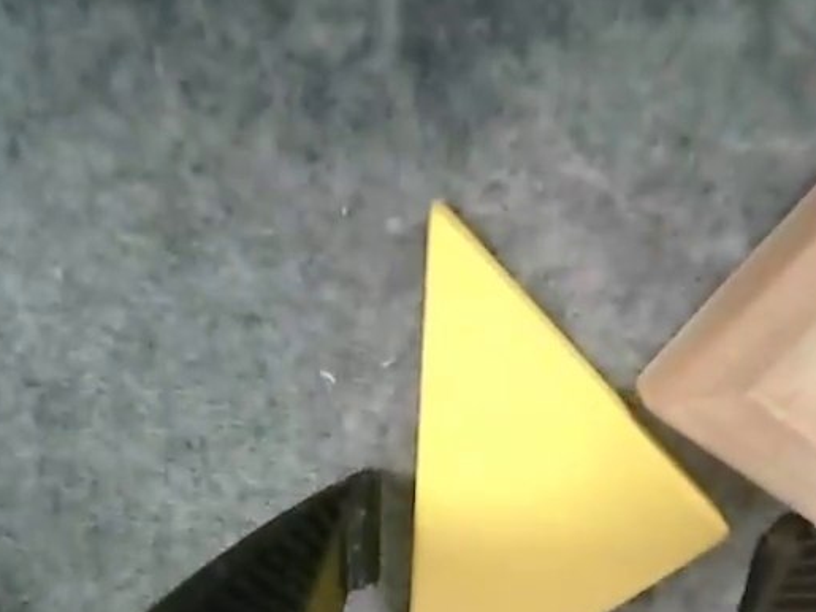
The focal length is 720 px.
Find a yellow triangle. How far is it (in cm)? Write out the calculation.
Position in the image: (536, 470)
Edge pixels: (417, 453), (677, 464)
Span in the image = √((677 − 417)² + (464 − 453)²) = 260 px
Real span ≈ 4.6 cm
Depth = focal length × real span ÷ span in the image = 720 × 4.6 ÷ 260 = 12.7 cm
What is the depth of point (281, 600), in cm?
9.2
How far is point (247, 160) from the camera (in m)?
0.11
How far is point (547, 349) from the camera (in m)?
0.12
